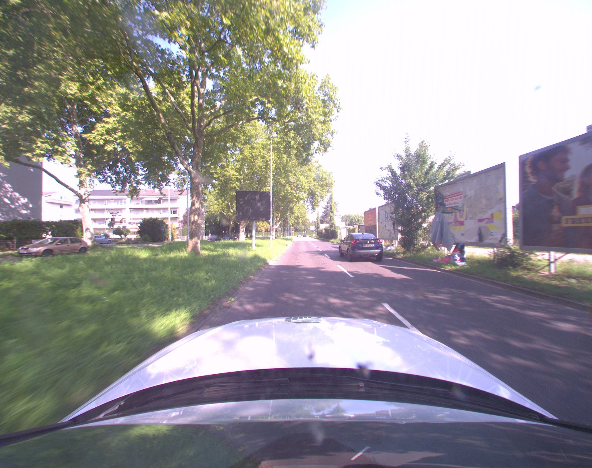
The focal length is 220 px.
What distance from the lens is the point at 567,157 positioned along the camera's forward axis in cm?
542

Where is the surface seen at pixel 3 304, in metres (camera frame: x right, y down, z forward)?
(-4.32, 1.04, 3.23)

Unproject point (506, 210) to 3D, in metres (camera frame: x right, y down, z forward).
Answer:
(6.62, -0.70, 7.10)

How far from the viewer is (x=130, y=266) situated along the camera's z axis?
666cm

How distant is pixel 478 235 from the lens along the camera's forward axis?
8166mm

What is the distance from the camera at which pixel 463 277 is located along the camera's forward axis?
22.5 ft

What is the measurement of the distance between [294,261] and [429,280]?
6.84 metres

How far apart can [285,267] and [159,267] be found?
4.94 meters

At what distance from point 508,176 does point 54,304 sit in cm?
1156

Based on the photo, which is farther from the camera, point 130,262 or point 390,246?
point 390,246

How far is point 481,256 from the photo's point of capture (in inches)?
314

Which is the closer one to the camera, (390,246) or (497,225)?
(497,225)

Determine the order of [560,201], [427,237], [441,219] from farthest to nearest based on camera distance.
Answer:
[427,237]
[441,219]
[560,201]

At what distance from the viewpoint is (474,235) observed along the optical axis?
8.49 meters

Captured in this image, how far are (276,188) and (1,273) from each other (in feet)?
101

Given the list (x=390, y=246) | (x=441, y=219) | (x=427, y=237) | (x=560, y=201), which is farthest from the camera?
(x=390, y=246)

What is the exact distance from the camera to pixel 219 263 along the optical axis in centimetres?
795

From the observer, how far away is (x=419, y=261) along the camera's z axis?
1015 centimetres

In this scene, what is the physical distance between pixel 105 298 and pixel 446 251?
11.8 meters

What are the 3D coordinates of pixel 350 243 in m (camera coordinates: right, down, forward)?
(2.50, 0.51, 11.05)

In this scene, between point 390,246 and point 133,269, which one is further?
point 390,246

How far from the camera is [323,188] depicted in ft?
115

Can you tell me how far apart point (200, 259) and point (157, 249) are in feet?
24.6
